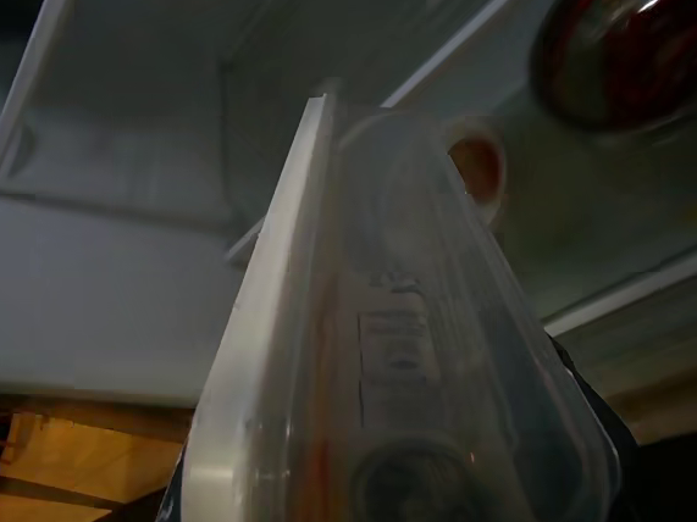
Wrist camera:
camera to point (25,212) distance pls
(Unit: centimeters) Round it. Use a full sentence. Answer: The distance between the lens and point (25,212) is 32 cm.
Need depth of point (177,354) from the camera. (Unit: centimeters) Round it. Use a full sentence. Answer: The range from the camera to point (177,354) is 34 cm.
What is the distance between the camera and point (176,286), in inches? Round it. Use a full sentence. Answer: Seen from the camera, point (176,286) lies at a depth of 14 in.
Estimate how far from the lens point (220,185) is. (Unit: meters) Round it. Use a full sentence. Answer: Looking through the camera, point (220,185) is about 0.45 m away.
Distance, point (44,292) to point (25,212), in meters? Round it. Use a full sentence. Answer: The distance separating point (44,292) and point (25,212) is roughly 0.06 m.
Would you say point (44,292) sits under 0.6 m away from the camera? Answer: Yes
